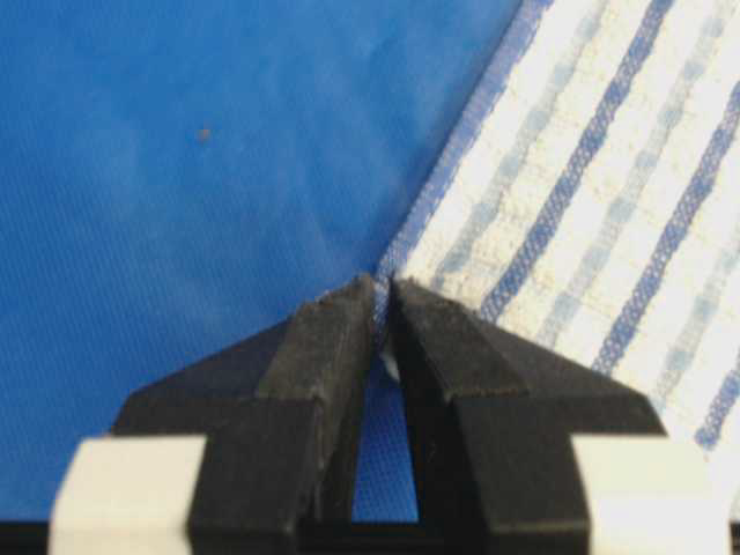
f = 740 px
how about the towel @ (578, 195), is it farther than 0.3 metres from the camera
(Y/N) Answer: N
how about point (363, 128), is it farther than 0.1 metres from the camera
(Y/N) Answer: Y
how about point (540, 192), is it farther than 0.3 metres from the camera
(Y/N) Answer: N
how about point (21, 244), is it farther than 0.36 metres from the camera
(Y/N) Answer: N
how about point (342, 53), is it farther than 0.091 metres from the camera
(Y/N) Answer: Y
